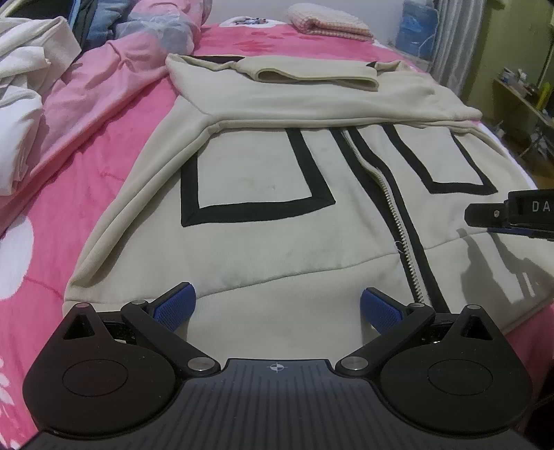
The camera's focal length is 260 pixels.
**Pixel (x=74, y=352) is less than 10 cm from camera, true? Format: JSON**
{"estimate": true}

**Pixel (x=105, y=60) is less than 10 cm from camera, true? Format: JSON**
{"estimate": false}

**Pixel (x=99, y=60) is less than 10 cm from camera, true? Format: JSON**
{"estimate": false}

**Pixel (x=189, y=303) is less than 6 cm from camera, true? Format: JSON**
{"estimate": false}

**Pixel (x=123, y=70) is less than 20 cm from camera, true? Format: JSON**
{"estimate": false}

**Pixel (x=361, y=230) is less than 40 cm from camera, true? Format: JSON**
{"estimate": true}

